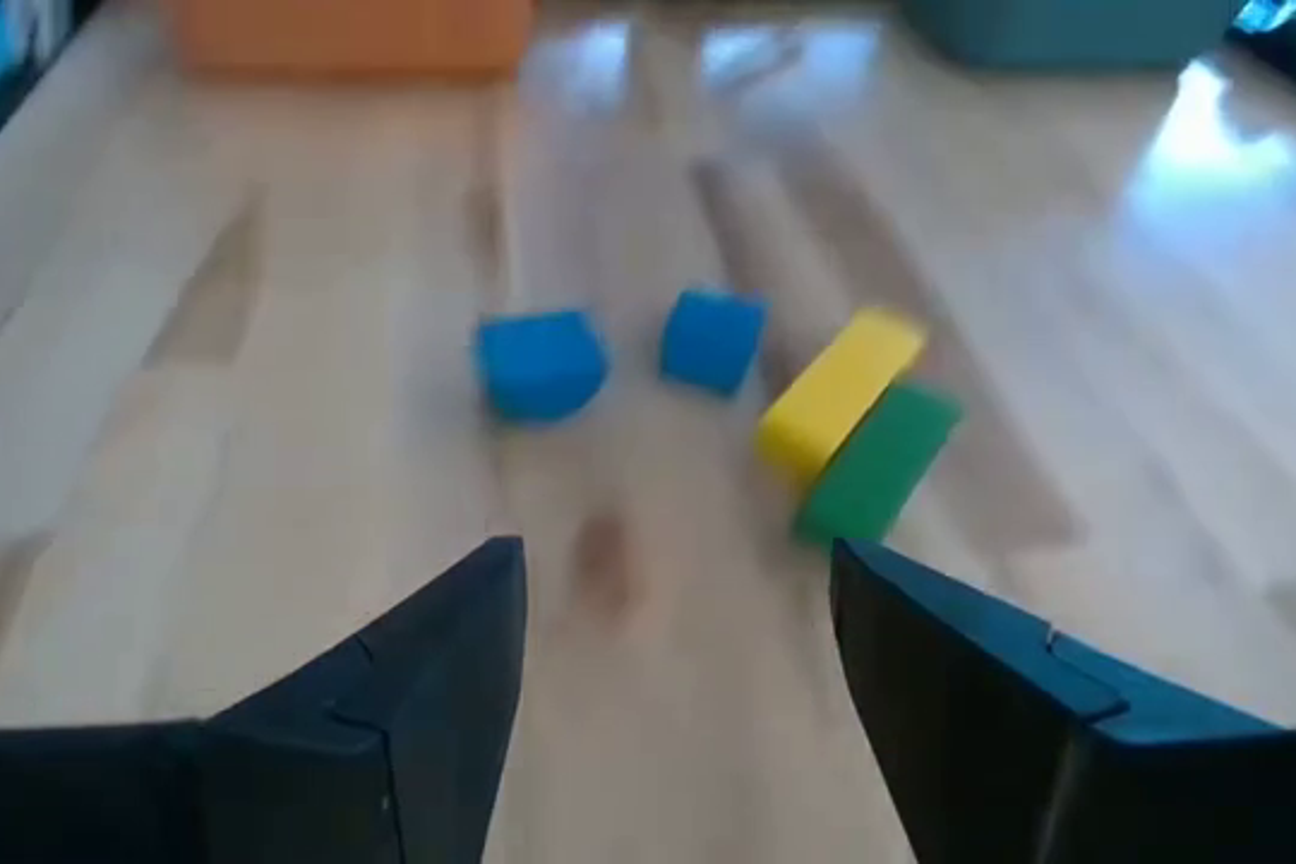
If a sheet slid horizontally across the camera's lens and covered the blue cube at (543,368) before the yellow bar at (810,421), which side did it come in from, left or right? left
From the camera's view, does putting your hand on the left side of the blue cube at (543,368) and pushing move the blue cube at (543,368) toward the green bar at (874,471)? yes
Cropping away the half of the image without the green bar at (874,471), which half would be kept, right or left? right
